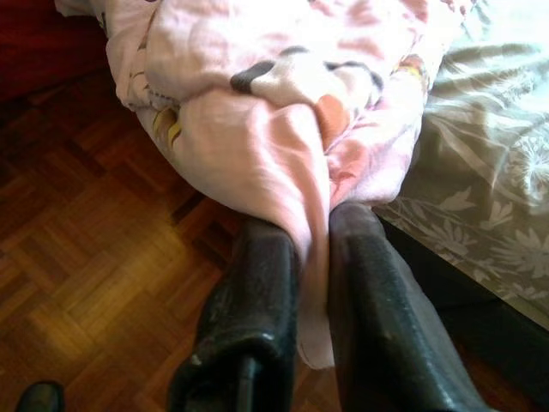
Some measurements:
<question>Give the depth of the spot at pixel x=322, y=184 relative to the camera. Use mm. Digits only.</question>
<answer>79</answer>
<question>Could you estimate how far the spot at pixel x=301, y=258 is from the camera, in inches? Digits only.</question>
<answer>2.8</answer>
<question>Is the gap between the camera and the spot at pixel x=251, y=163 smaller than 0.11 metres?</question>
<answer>yes</answer>
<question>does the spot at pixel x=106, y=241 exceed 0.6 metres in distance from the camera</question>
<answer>yes</answer>
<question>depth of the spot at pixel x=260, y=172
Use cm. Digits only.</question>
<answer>7.9</answer>
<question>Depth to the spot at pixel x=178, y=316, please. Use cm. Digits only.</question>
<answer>73.2</answer>
